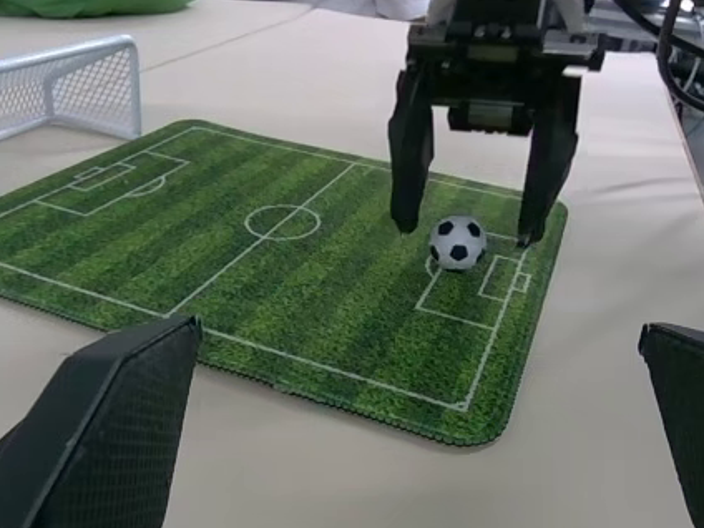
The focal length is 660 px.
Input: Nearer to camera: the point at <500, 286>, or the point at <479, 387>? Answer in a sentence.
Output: Looking at the point at <500, 286> and the point at <479, 387>, what sits nearer the lens is the point at <479, 387>.
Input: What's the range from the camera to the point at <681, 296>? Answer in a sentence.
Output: The distance from the camera to the point at <681, 296> is 0.261 metres.
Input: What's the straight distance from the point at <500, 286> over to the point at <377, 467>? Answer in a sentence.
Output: The 3D distance between the point at <500, 286> and the point at <377, 467> comes to 0.109 metres.
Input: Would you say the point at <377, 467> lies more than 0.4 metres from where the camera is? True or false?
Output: false
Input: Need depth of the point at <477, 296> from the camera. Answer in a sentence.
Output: From where the picture was taken, the point at <477, 296> is about 0.246 metres away.
